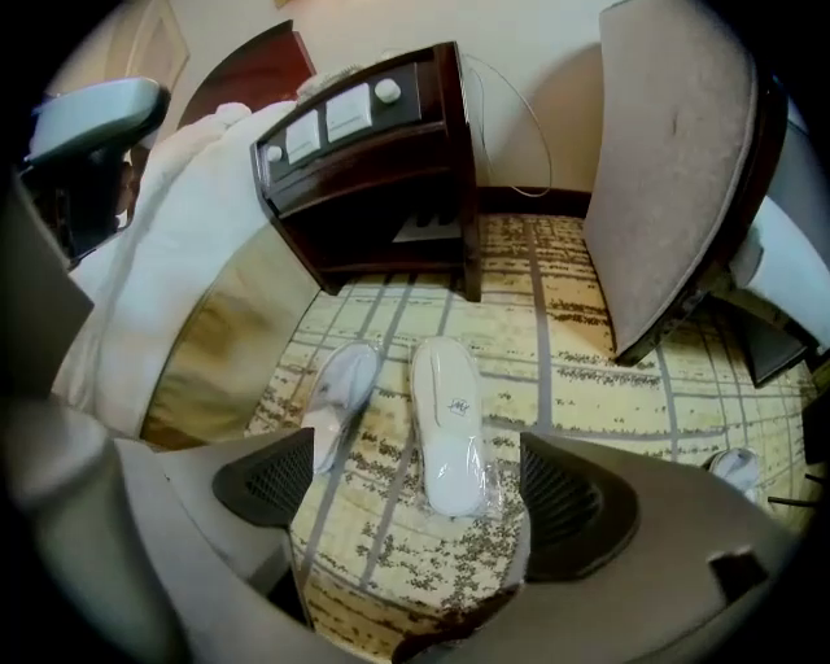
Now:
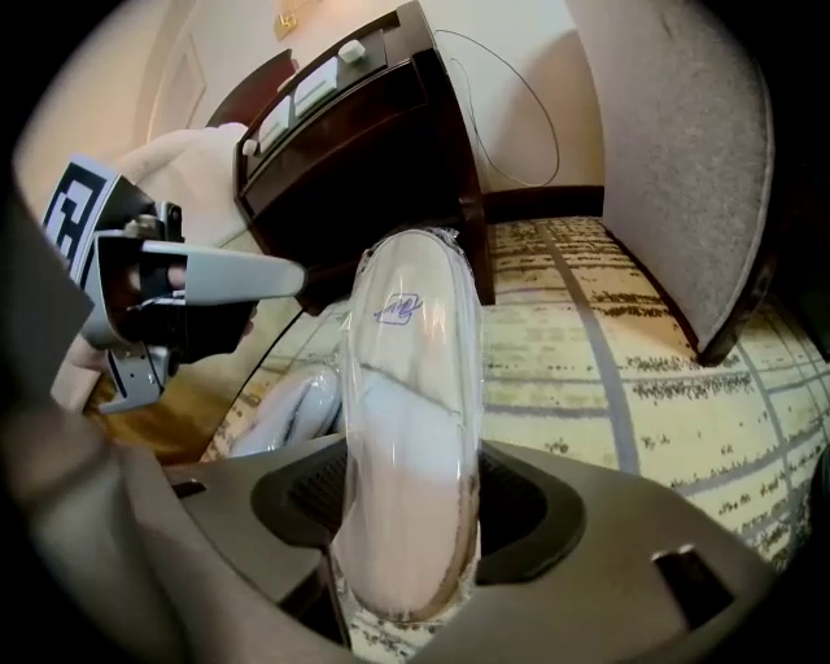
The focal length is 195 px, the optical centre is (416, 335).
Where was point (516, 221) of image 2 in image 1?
[509, 215]
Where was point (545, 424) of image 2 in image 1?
[498, 383]
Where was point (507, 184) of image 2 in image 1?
[505, 183]
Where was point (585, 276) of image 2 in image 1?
[550, 285]
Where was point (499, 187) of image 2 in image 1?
[497, 183]
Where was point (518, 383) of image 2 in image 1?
[486, 359]
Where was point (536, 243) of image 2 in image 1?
[520, 245]
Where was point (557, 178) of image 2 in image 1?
[550, 181]
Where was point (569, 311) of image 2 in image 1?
[530, 314]
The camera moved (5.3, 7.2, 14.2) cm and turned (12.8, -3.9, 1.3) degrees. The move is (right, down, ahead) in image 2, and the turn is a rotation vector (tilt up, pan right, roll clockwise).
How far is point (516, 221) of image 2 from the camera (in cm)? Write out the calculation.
In image 1: (509, 215)
Lens distortion: too large to triangulate
Estimated depth ≈ 59.9 cm
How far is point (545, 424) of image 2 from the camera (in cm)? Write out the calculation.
In image 1: (498, 383)
Lens distortion: too large to triangulate
Estimated depth ≈ 16.8 cm
